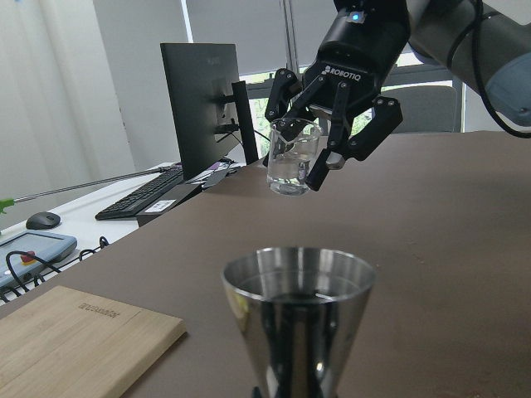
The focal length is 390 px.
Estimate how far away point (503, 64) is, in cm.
35.8
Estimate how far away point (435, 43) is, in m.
0.391
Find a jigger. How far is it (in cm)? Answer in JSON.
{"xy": [301, 294], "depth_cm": 16.8}
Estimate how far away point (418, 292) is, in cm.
45.8
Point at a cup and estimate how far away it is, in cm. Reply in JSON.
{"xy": [294, 136], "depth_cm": 34.8}
